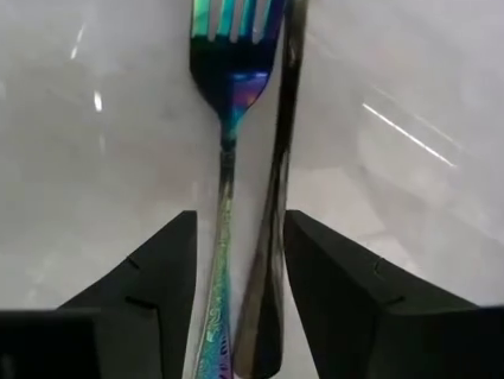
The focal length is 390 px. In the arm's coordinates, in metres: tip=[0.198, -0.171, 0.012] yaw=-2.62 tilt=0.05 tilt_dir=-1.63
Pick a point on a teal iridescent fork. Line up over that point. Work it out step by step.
Teal iridescent fork: at (227, 95)
Going straight down, the gripper lands at: (243, 206)
Error right in the image ≈ -0.006 m
Error up in the image ≈ 0.036 m
Image right, in the arm's axes = (cos(yaw), sin(yaw)) = (cos(-2.62), sin(-2.62)) = (-0.867, -0.498)
Image up, in the arm's axes = (-sin(yaw), cos(yaw)) = (0.498, -0.867)
Move = error right · image right + error up · image up = -0.006 · (-0.867, -0.498) + 0.036 · (0.498, -0.867) = (0.023, -0.028) m
New position = tip + move = (0.198, -0.171) + (0.023, -0.028) = (0.221, -0.199) m
Distance to move = √(0.023² + (-0.028)²) = 0.036 m
Lined up before the move (within 0.02 m)? 0.036 ≥ 0.02, so no
